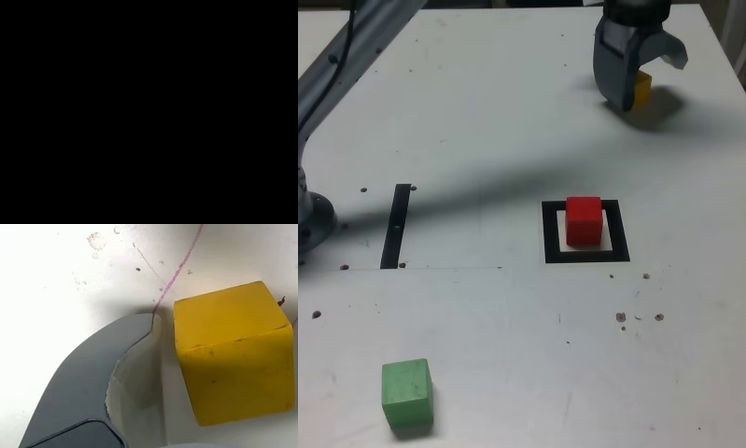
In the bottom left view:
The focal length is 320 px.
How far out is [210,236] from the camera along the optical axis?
131 mm

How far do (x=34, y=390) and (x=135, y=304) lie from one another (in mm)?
78

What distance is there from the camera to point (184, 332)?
0.122 m

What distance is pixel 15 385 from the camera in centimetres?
17.5

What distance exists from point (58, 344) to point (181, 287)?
0.067 m

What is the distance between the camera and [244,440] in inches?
7.65

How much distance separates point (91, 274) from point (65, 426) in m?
0.082

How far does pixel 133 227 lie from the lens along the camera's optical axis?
13.0cm

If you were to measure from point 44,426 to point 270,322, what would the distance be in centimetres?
8.2

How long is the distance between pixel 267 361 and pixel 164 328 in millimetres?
55

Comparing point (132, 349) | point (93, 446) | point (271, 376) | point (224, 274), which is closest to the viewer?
point (93, 446)

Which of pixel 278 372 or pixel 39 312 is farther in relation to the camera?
pixel 39 312

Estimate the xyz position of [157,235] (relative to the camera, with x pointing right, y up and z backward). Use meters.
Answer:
(0.004, 0.041, -0.131)

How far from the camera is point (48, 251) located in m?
0.136

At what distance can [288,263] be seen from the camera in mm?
135

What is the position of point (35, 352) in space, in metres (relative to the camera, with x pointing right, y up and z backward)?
(-0.057, -0.008, -0.163)

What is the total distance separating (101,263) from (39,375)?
72mm

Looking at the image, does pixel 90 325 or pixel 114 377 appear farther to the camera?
pixel 90 325

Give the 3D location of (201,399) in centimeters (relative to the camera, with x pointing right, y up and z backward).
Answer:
(2.0, -2.4, -12.3)

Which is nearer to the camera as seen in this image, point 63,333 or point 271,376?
point 271,376

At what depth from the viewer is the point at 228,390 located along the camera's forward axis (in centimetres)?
12.1

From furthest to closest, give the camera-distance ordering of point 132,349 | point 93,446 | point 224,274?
point 224,274 → point 132,349 → point 93,446

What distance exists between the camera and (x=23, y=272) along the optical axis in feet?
0.462
